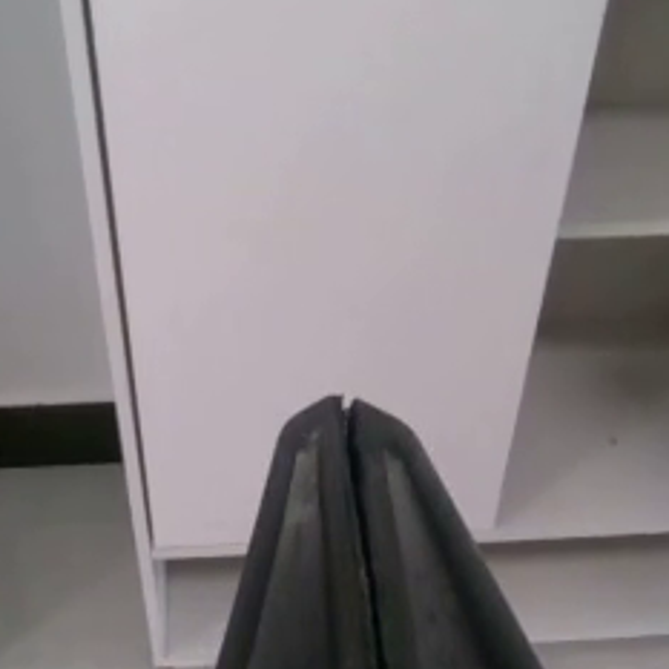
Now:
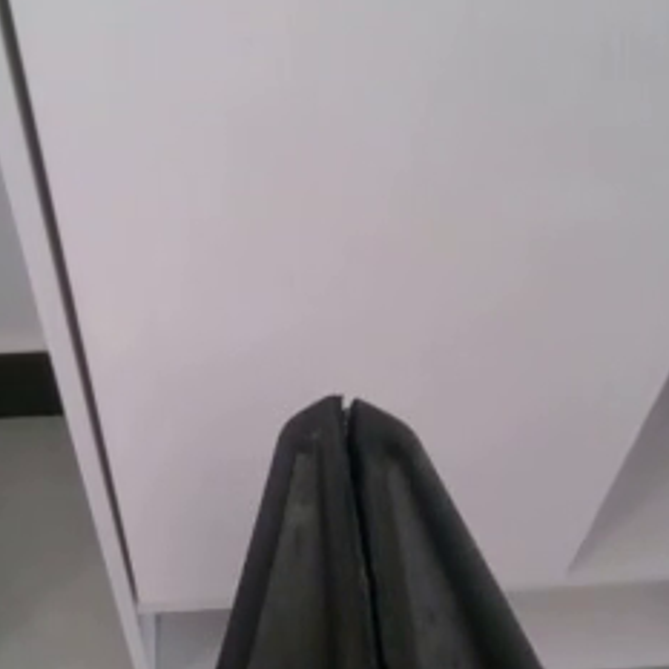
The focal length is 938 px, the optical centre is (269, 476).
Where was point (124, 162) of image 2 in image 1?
[163, 166]
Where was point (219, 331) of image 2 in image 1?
[222, 296]
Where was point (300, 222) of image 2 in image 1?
[275, 212]
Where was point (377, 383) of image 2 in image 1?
[334, 342]
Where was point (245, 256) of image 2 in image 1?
[239, 237]
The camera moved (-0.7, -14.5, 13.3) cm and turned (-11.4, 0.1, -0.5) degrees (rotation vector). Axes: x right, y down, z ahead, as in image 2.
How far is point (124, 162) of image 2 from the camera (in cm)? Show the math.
Same point in image 1: (163, 166)
Lens distortion: small
Corrected for the turn = (163, 166) rotated by (11.4, -0.1, 0.5) degrees = (155, -60)
Shift in y = -60 - 162 = -222 px
Pixels from centre = -60 - 476 = -536 px
Depth = (focal length * move down - pixels from centre * move ahead) / shift = (938 * (-14.5) - (-536) * 13.3) / (-222) = (-13601 - (-7128.8)) / (-222) = -6472.2 / (-222) = 29.2 cm
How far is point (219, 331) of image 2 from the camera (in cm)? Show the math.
Same point in image 1: (222, 296)
Lens distortion: small
Corrected for the turn = (222, 296) rotated by (11.4, -0.1, 0.5) degrees = (220, 92)
Shift in y = 92 - 331 = -239 px
Pixels from centre = 92 - 476 = -384 px
Depth = (focal length * move down - pixels from centre * move ahead) / shift = (938 * (-14.5) - (-384) * 13.3) / (-239) = (-13601 - (-5107.2)) / (-239) = -8493.8 / (-239) = 35.5 cm
